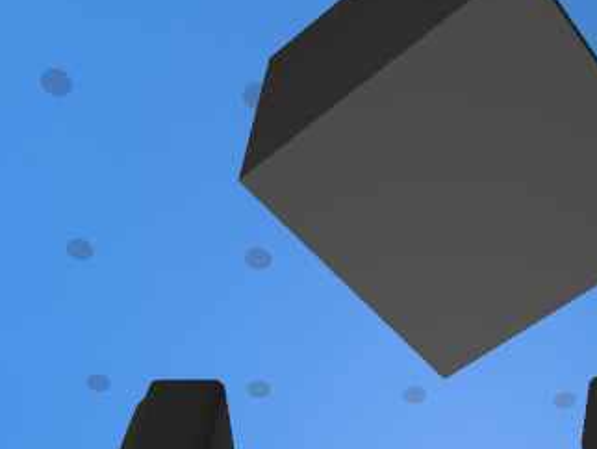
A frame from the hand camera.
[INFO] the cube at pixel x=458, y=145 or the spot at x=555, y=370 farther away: the spot at x=555, y=370
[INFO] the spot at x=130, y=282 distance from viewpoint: 15.1 cm
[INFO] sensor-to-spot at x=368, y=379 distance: 16.0 cm
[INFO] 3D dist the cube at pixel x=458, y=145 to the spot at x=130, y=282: 7.7 cm
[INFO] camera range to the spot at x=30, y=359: 16.2 cm
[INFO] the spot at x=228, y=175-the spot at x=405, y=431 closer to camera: the spot at x=228, y=175
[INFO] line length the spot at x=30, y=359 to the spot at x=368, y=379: 6.1 cm
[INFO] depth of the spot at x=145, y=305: 15.4 cm
